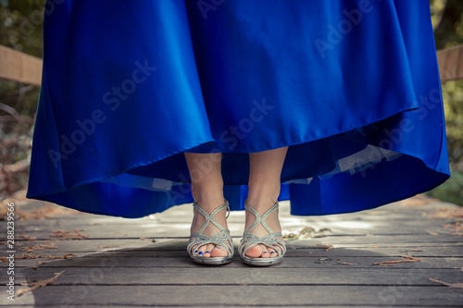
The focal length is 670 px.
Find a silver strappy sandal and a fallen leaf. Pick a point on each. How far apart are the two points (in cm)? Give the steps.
Silver strappy sandal: pixel (264, 240), depth ≈ 138.7 cm
Fallen leaf: pixel (37, 285), depth ≈ 121.7 cm
Gap in the image plane ≈ 42.5 cm
Depth gap = 138.7 - 121.7 = 17.0 cm
Total distance = √(gap in the image plane² + depth gap²) = √(42.5² + 17.0²) = 45.8 cm
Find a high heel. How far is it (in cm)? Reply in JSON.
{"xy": [213, 240], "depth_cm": 139.2}
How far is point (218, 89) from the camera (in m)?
1.34
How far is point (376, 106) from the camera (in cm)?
131.4
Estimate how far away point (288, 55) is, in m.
1.31
